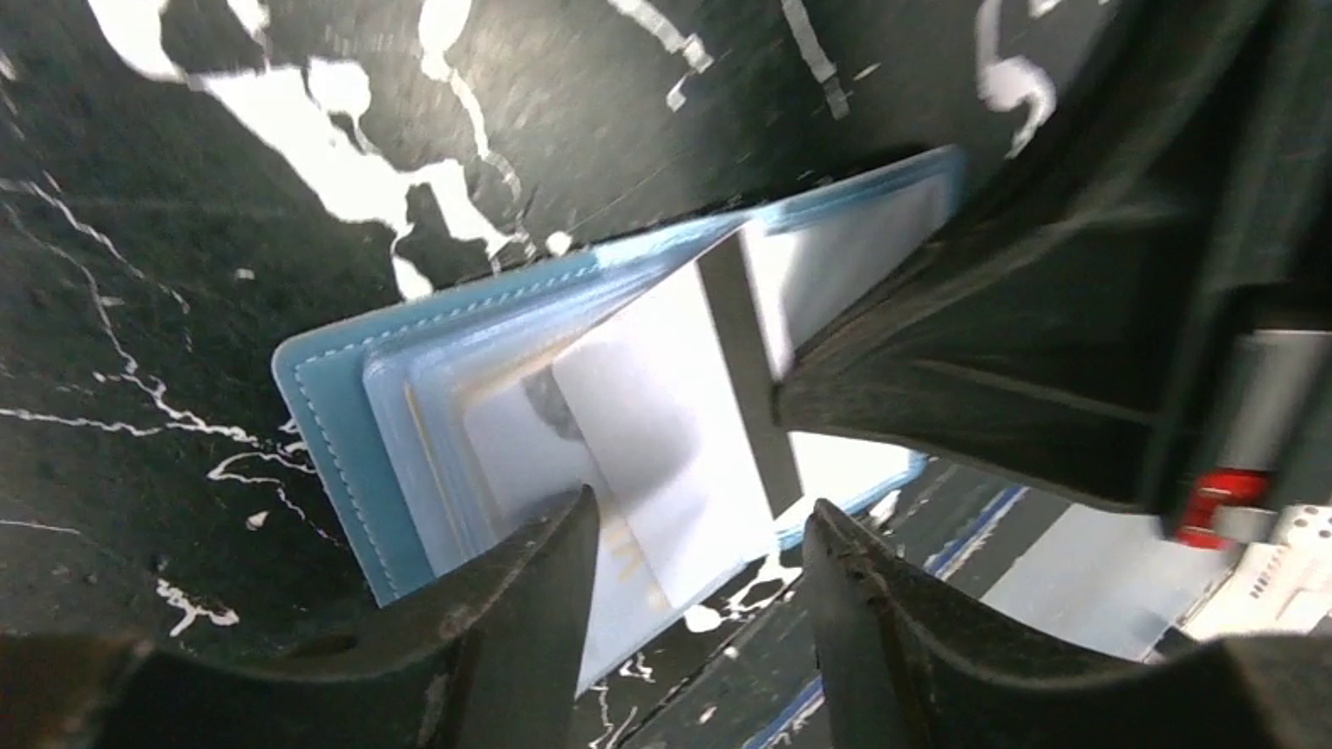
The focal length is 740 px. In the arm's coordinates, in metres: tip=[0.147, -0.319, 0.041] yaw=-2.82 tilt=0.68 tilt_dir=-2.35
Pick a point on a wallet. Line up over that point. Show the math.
Wallet: at (577, 371)
Where the gripper would land: (636, 447)
Offset right in the picture ≈ -0.011 m
Offset up in the picture ≈ 0.023 m
Picture right, in the arm's axes = (cos(yaw), sin(yaw)) = (cos(-2.82), sin(-2.82)) = (-0.949, -0.316)
Picture up, in the arm's axes = (-sin(yaw), cos(yaw)) = (0.316, -0.949)
Move = offset right · picture right + offset up · picture up = -0.011 · (-0.949, -0.316) + 0.023 · (0.316, -0.949) = (0.018, -0.018) m
Target = tip + move = (0.147, -0.319) + (0.018, -0.018) = (0.165, -0.337) m
Distance to move = √(0.018² + (-0.018)²) = 0.025 m
Already lined up (within 0.02 m)? 0.025 ≥ 0.02, so no
